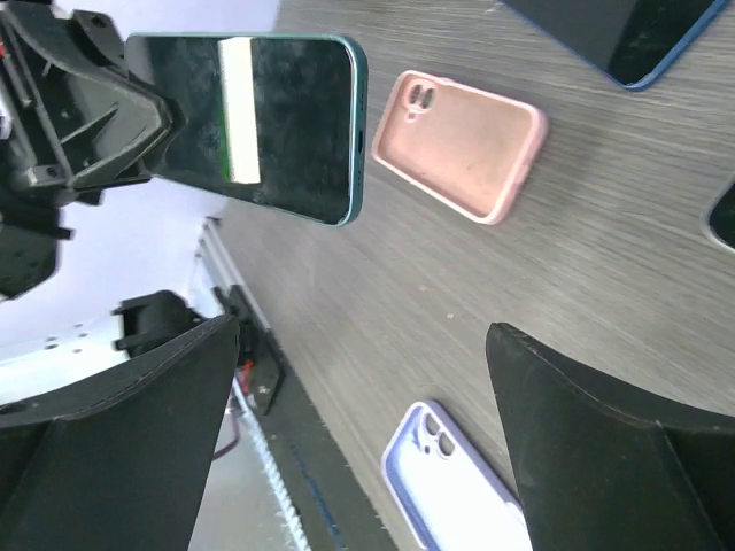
How far forward is the phone case seen at (463, 142), measured from the fingertips along where the gripper points?
0.191m in the pointing direction.

left/right distance from the fingertips to the phone case seen at (463, 142)
Around 0.068m to the right.

